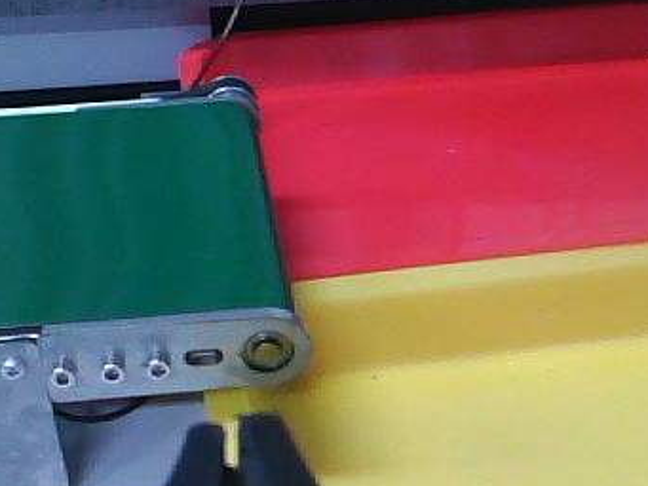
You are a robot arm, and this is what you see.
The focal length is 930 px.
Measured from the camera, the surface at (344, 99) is 57 centimetres away.
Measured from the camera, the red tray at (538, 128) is 53 centimetres away.
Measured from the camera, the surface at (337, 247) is 43 centimetres away.
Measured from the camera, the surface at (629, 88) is 58 centimetres away.
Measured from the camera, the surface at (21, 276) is 30 centimetres away.
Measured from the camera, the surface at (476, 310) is 36 centimetres away.
